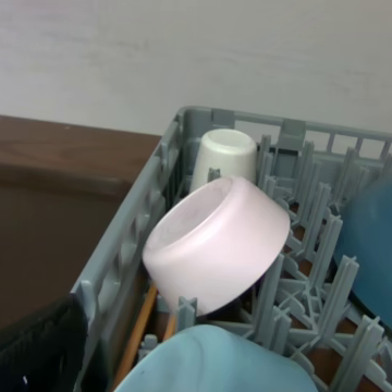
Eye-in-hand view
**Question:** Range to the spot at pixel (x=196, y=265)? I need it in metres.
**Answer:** Seen from the camera, the spot at pixel (x=196, y=265) lies at a depth of 0.228 m.

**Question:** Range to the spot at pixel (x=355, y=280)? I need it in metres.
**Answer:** Seen from the camera, the spot at pixel (x=355, y=280) lies at a depth of 0.263 m.

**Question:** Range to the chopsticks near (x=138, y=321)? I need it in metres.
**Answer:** Seen from the camera, the chopsticks near (x=138, y=321) lies at a depth of 0.270 m.

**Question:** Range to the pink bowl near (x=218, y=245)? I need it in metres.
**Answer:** Seen from the camera, the pink bowl near (x=218, y=245) lies at a depth of 0.225 m.

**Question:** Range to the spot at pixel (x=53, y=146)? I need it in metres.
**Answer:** Seen from the camera, the spot at pixel (x=53, y=146) lies at a depth of 0.564 m.

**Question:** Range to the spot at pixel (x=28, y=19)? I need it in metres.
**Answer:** Seen from the camera, the spot at pixel (x=28, y=19) lies at a depth of 0.568 m.

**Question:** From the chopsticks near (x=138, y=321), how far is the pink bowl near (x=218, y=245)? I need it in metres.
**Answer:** A string stretched from the chopsticks near (x=138, y=321) to the pink bowl near (x=218, y=245) would measure 0.094 m.

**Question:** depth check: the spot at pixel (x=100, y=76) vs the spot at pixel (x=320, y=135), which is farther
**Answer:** Of the two, the spot at pixel (x=100, y=76) and the spot at pixel (x=320, y=135), the farther is the spot at pixel (x=100, y=76).

